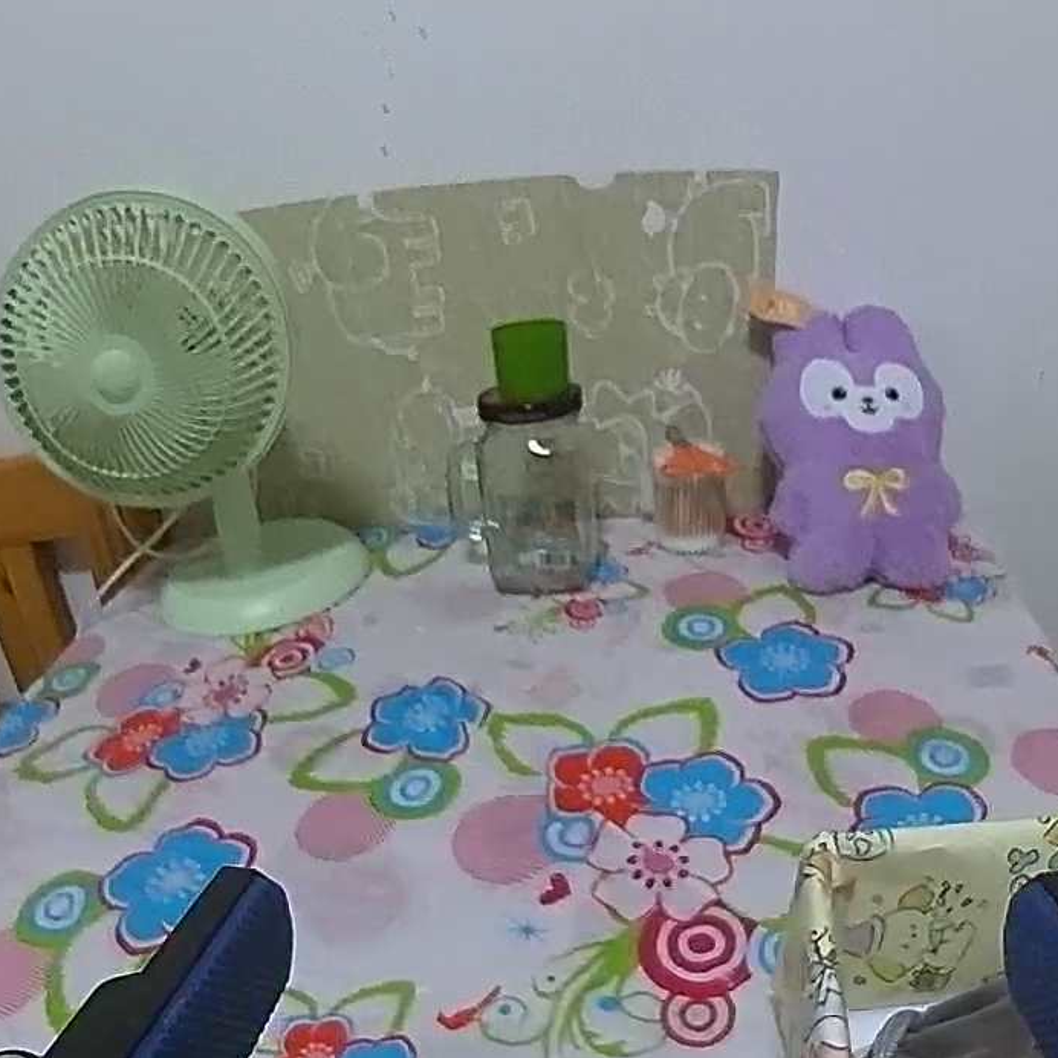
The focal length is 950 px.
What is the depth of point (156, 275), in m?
0.473
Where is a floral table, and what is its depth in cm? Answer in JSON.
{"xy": [502, 797], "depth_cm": 47.4}
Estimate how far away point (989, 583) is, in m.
0.654
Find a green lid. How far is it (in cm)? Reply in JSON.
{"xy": [531, 363], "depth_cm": 60.1}
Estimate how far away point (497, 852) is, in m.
0.437
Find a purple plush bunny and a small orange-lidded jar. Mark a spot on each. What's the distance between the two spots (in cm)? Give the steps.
Purple plush bunny: at (861, 445), depth ≈ 63.4 cm
Small orange-lidded jar: at (693, 499), depth ≈ 69.6 cm
Difference across the image ≈ 11.8 cm
Depth difference = 69.6 - 63.4 = 6.2 cm
Straight-line distance = √(difference across the image² + depth difference²) = √(11.8² + 6.2²) = 13.3 cm
